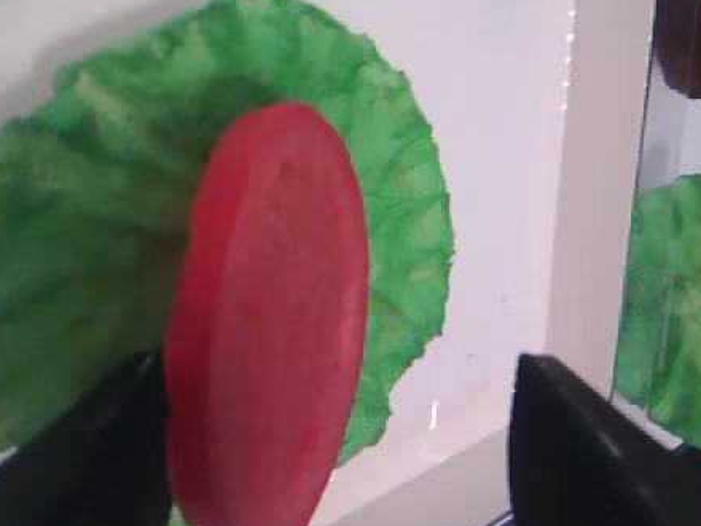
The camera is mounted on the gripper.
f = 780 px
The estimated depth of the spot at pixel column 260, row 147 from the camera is 4.9 inches.
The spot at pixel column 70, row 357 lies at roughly 5.7 inches from the camera.
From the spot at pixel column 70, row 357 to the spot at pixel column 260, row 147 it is 2.2 inches.
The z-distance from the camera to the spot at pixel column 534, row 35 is 9.7 inches.
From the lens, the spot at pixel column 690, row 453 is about 18.6 inches away.
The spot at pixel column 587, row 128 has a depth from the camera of 10.5 inches.
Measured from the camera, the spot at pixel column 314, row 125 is 5.5 inches away.
